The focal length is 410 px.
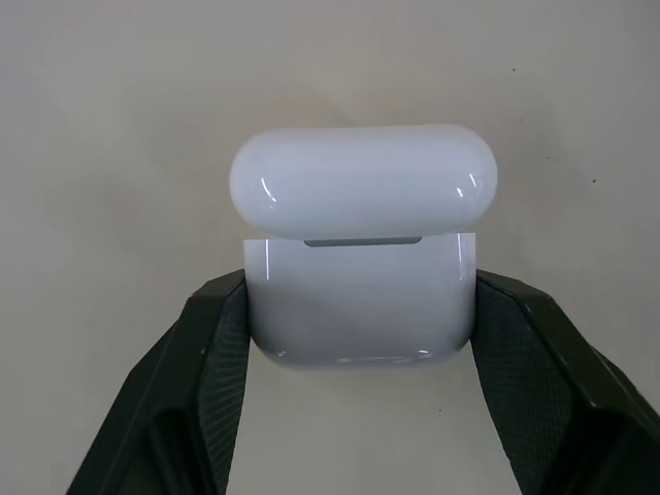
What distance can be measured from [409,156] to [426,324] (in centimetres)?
3.4

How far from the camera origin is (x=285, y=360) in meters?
0.085

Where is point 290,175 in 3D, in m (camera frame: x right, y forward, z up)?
(-0.007, 0.070, 0.013)

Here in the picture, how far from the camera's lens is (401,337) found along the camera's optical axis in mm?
83

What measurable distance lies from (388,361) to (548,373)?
0.031m

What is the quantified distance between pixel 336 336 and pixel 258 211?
31mm

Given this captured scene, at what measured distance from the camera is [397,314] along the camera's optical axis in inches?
3.26

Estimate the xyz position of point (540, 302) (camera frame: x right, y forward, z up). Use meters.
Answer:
(0.038, 0.072, -0.010)

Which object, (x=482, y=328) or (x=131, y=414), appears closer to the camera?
(x=131, y=414)

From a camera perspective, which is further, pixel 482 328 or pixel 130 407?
pixel 482 328

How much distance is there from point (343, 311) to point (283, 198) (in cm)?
2.7

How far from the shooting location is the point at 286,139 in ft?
0.239

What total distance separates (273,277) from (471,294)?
0.042 metres

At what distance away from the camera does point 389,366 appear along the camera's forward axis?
8.4cm

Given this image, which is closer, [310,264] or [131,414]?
[131,414]

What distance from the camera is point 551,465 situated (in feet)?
0.207

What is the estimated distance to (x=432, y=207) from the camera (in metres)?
0.072

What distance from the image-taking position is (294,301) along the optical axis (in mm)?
83

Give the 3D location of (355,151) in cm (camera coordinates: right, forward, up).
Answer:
(0.5, 7.1, 1.7)

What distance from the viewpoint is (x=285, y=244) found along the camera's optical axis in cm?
8.3
